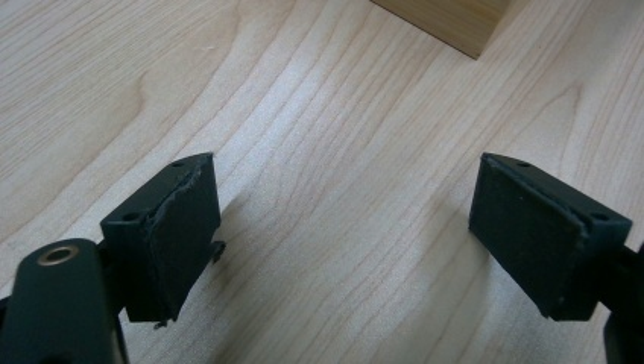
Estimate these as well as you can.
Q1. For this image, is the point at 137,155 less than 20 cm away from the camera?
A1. yes

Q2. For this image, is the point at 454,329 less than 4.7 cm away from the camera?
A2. no

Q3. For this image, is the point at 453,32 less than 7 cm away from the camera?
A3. no

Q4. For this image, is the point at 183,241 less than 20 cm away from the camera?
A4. yes

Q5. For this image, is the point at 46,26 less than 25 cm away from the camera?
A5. yes

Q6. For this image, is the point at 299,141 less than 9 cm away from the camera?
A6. no

